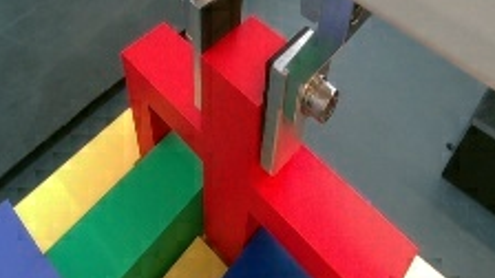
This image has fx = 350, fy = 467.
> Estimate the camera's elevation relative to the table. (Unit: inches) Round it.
9 in
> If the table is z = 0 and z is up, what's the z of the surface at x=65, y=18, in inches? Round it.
2 in
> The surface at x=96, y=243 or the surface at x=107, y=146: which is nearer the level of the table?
the surface at x=107, y=146
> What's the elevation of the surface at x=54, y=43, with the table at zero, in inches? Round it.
2 in
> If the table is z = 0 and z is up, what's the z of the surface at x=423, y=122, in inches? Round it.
0 in
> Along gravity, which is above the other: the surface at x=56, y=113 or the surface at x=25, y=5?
the surface at x=25, y=5
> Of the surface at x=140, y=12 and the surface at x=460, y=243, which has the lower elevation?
the surface at x=460, y=243
